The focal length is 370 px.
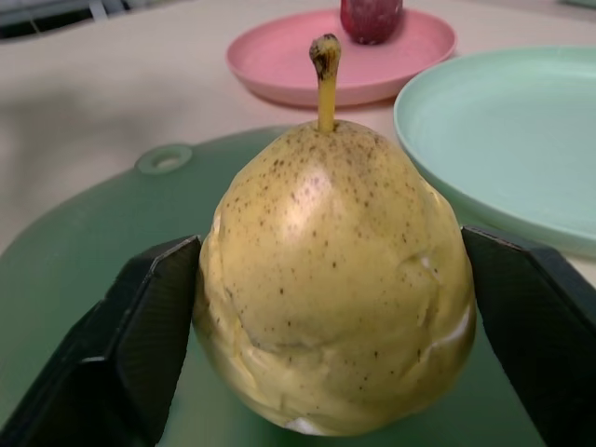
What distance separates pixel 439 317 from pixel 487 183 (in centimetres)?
13.4

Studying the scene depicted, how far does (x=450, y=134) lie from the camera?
0.22m

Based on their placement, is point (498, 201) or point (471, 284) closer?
point (471, 284)

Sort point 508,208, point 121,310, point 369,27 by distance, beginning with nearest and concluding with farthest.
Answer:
1. point 121,310
2. point 508,208
3. point 369,27

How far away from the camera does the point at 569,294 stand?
0.06m

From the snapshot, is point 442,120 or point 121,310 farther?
point 442,120

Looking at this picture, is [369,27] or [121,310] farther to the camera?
[369,27]

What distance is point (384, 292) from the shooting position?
0.07m

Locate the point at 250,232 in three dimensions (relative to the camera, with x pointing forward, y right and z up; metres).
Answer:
(0.072, -0.009, -0.002)

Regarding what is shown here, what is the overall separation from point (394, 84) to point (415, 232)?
212 mm

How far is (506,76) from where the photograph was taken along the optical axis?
255 mm

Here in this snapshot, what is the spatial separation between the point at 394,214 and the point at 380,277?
0.01 metres

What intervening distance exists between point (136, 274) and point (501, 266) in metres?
0.07

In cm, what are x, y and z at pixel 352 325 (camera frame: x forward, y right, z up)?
(6.4, 1.0, -1.8)

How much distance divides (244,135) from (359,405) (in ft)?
0.66

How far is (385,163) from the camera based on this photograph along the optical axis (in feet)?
0.24

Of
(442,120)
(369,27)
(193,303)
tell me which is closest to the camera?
(193,303)

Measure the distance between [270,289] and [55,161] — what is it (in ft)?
0.81

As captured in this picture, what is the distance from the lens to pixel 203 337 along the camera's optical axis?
0.271 ft

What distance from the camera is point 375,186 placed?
0.228 feet

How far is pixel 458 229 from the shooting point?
0.276 ft

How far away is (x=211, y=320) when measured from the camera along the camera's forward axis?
0.259ft

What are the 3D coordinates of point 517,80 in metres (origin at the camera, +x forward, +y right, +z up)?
(0.252, 0.152, 0.098)
